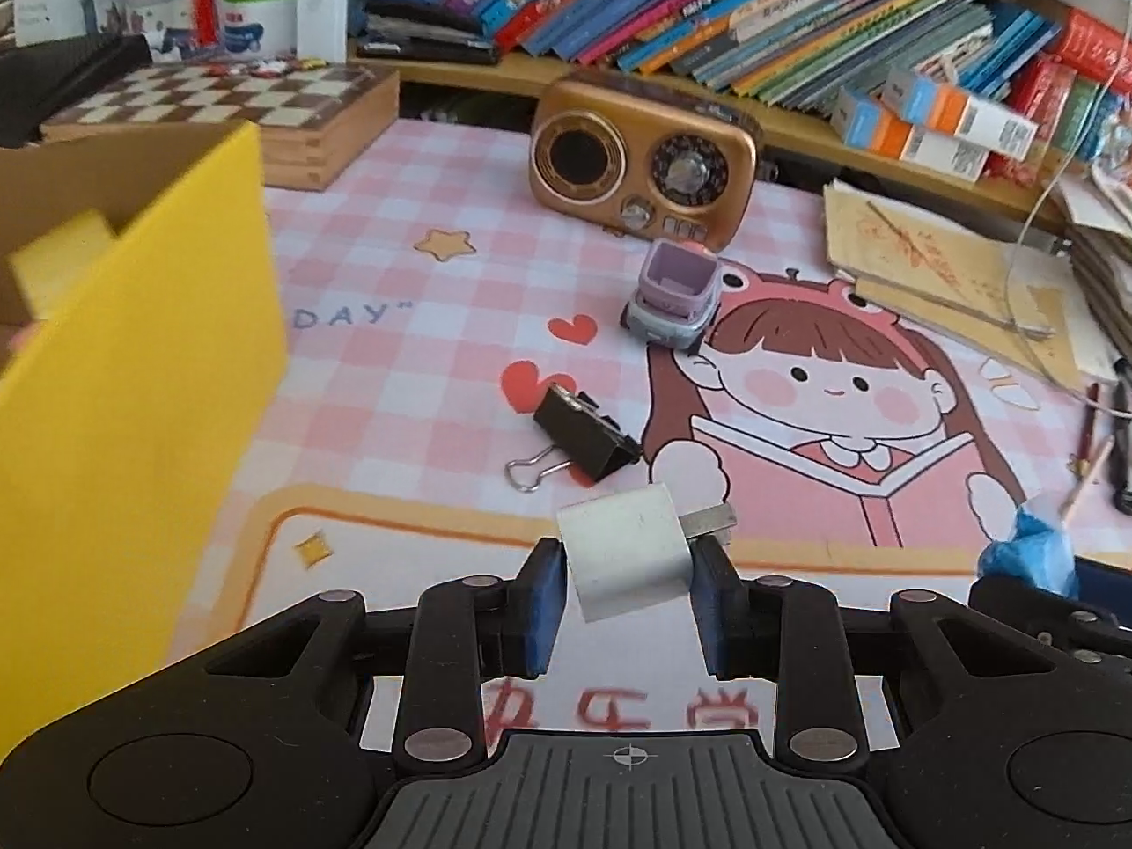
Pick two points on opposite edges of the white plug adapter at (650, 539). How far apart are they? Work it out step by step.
True size ≈ 2.6 cm
Endpoints: (636, 488), (668, 601)
Apparent size = √((668 − 636)² + (601 − 488)²) = 117 px
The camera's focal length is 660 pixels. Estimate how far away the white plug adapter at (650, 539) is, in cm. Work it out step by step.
Depth = focal length × true size ÷ apparent size = 660 × 2.6 ÷ 117 = 14.7 cm
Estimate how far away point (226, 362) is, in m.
0.205
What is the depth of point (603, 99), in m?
0.349
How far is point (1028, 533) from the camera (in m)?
0.184
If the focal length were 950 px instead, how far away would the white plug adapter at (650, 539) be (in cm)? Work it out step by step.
Depth = focal length × true size ÷ apparent size = 950 × 2.6 ÷ 117 = 21.1 cm
